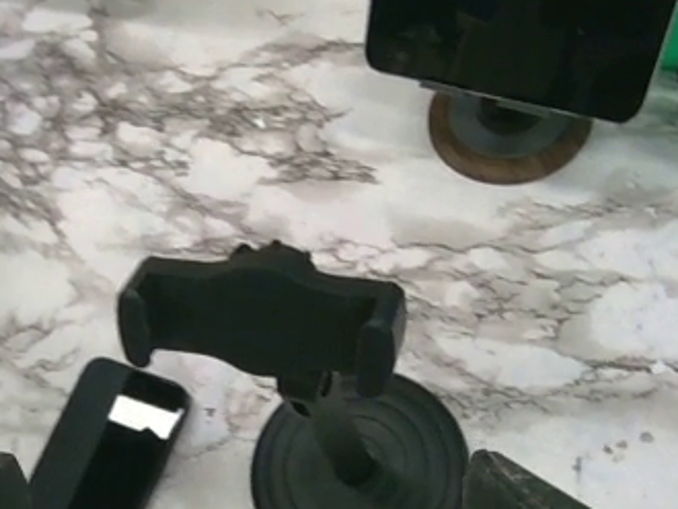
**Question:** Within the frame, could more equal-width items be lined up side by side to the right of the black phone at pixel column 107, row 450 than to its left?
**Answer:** yes

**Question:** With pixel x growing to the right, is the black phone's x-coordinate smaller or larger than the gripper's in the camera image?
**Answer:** smaller

